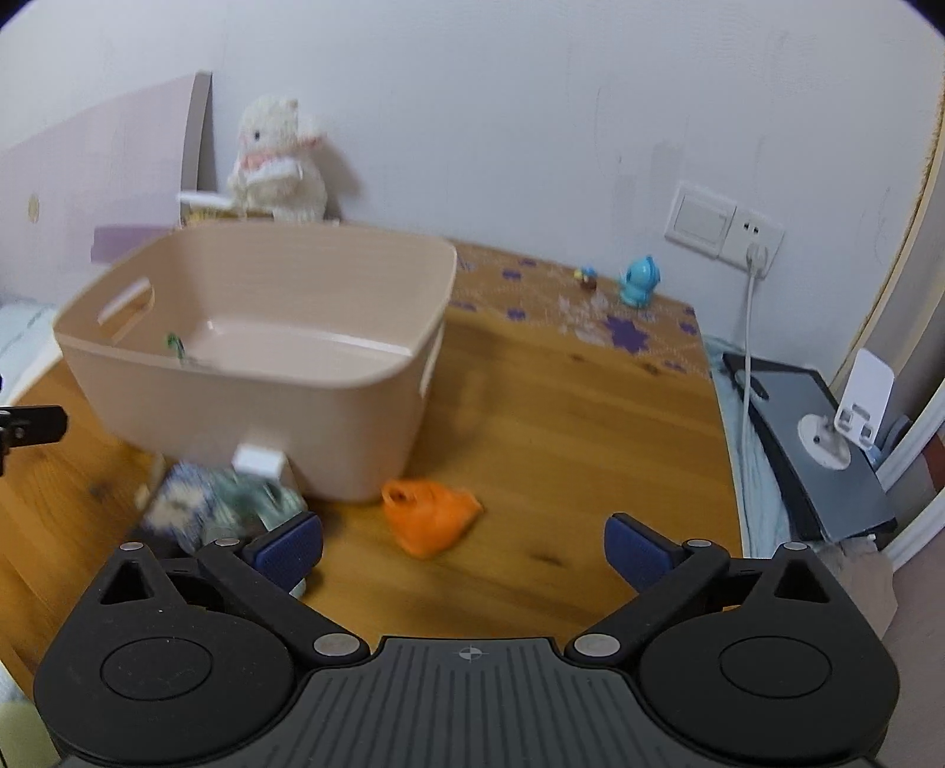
Prompt: Relative to the packets seen at [219, 503], is steering to the right a move toward or away from it?
Response: away from

Prompt: If the crumpled wrapper seen at [432, 514] were mistakenly moved to exactly where the packets seen at [219, 503] is, would it shift to the left or right?
Response: left

